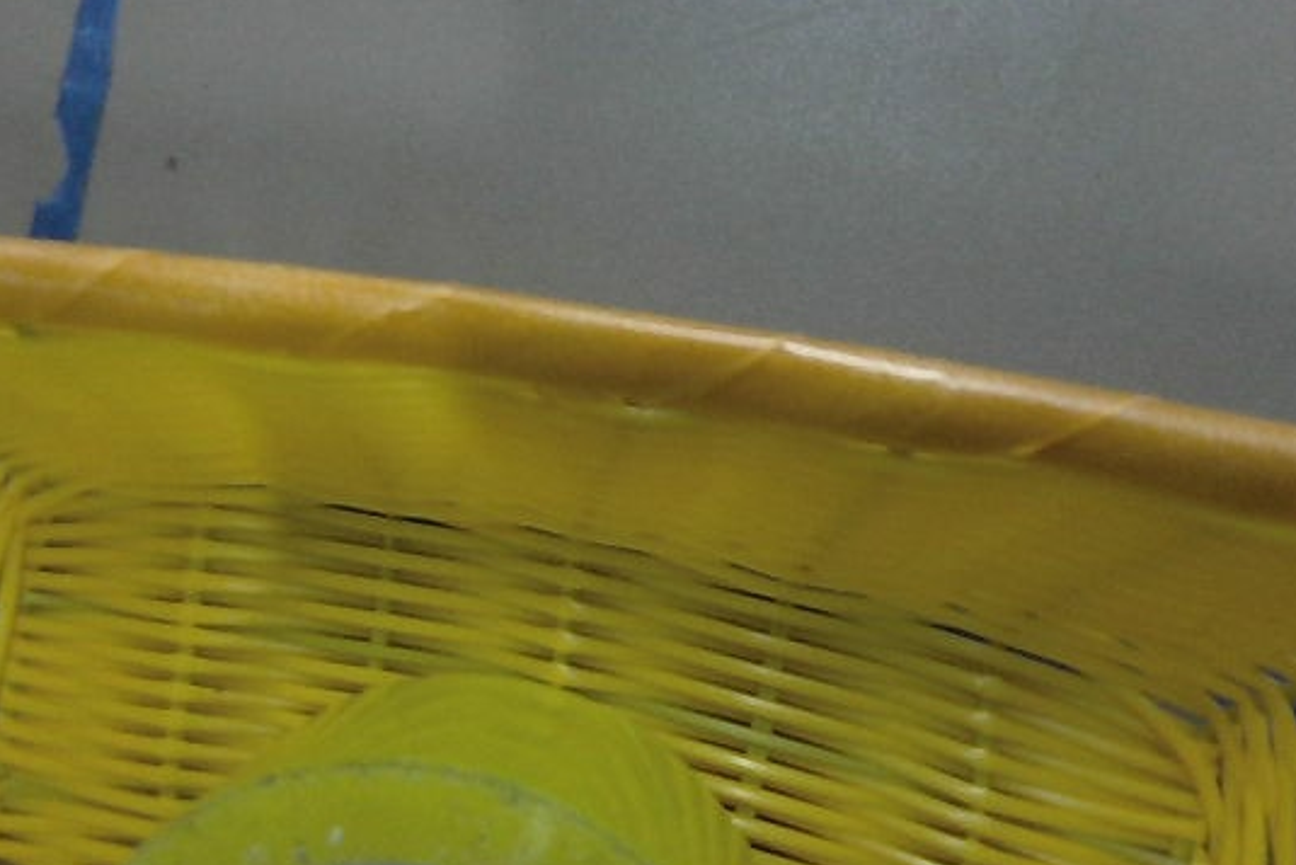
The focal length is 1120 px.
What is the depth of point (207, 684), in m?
0.205
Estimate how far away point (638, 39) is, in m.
0.216
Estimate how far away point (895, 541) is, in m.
0.172
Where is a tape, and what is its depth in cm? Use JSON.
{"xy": [522, 800], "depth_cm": 15.4}
